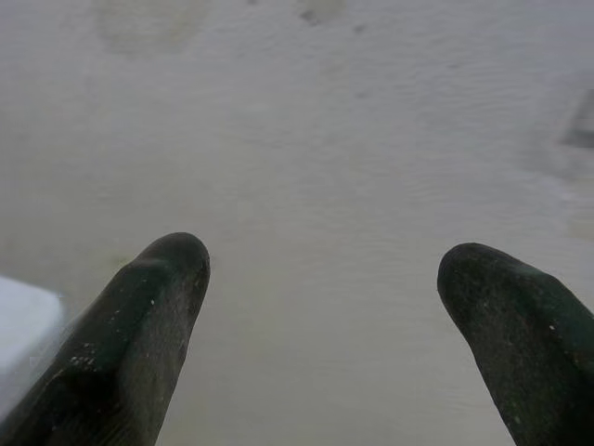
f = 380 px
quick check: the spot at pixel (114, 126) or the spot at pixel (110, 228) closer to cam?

The spot at pixel (114, 126)

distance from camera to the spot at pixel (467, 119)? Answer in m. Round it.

Approx. 0.21 meters

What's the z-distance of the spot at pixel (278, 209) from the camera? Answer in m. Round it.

Approx. 0.26 meters

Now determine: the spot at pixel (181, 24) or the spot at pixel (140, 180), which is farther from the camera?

The spot at pixel (140, 180)

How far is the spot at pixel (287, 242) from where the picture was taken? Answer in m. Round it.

Approx. 0.27 meters

